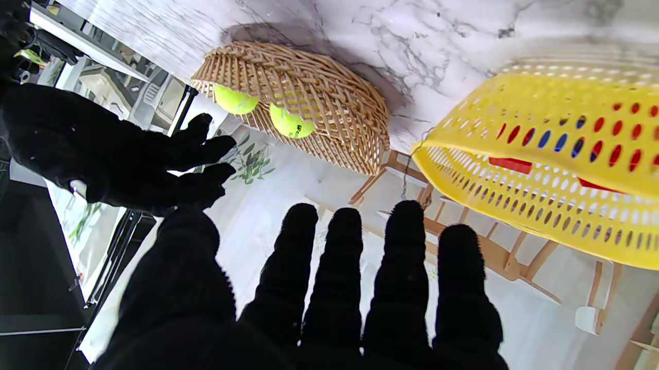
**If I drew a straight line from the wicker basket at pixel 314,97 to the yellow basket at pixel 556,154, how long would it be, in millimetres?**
192 millimeters.

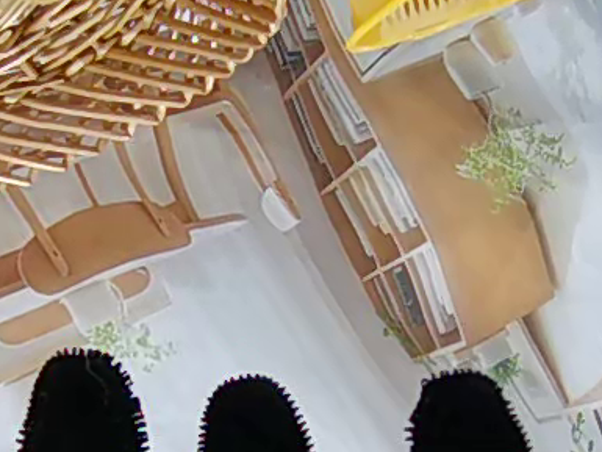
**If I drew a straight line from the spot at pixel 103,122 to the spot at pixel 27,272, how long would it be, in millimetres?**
373 millimeters.

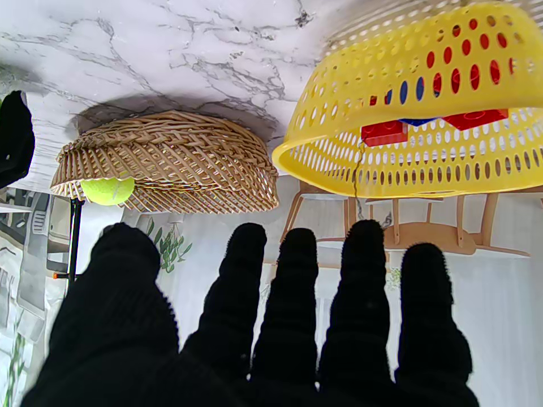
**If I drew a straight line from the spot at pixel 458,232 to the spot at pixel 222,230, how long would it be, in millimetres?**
583 millimeters.

